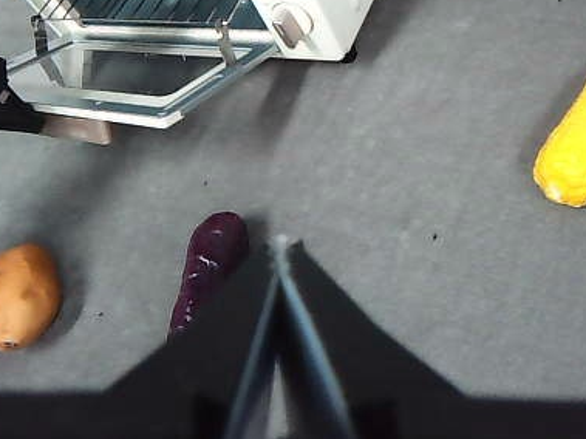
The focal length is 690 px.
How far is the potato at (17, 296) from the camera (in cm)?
55.5
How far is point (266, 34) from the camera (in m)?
0.60
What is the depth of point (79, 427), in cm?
5.3
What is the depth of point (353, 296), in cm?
49.0
